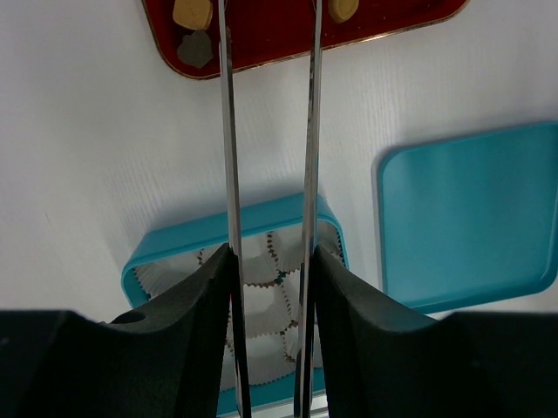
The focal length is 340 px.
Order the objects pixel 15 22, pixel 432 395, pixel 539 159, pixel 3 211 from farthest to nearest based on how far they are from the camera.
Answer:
pixel 539 159, pixel 3 211, pixel 15 22, pixel 432 395

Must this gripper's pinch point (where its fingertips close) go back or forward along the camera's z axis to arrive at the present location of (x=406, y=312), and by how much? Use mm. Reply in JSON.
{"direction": "back", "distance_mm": 68}

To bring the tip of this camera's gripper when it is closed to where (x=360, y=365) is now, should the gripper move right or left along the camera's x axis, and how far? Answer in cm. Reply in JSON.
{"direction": "right", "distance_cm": 1.8}

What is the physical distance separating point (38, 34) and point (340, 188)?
268 mm

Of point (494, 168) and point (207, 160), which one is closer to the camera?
point (207, 160)

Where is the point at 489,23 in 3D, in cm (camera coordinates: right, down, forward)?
(17.1, -15.2, 27.5)

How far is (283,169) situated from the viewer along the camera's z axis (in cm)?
30.6

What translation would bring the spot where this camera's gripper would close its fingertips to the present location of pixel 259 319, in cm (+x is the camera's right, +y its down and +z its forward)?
(-1.6, 8.5, 17.6)

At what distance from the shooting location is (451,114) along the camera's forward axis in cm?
30.0

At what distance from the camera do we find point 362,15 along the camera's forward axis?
0.863 ft

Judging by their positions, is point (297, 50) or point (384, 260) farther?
point (384, 260)

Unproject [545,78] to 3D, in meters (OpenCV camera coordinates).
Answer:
(0.232, -0.115, 0.295)

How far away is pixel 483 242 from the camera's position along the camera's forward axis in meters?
0.351

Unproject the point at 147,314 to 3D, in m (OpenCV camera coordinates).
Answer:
(-0.029, 0.023, 0.076)

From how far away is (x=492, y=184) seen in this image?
32.8 centimetres

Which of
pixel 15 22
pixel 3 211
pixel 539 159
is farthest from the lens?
pixel 539 159

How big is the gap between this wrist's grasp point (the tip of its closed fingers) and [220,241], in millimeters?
134

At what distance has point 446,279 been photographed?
36.4cm

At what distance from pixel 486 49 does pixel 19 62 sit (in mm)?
372

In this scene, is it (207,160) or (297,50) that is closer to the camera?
(297,50)

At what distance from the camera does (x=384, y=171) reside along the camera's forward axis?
1.027 feet

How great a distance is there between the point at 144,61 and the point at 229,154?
0.097m

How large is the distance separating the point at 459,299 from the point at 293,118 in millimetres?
270

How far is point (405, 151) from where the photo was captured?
304 mm

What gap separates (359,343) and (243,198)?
0.838ft

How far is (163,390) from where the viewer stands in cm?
5.9

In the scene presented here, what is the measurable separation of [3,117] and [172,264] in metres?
0.178
